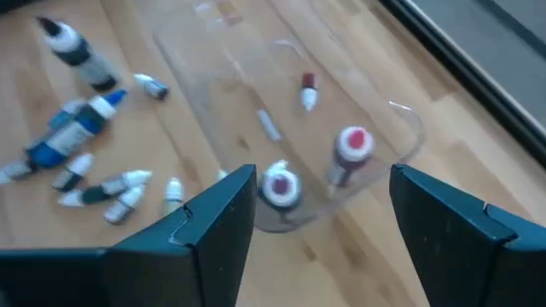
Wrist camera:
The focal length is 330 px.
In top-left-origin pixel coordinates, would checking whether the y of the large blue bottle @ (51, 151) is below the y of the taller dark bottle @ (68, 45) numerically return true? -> No
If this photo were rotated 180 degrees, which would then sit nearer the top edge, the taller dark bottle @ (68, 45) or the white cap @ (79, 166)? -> The white cap
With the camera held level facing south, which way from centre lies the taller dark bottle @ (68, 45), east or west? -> East
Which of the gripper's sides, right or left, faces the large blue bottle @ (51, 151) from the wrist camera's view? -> Left
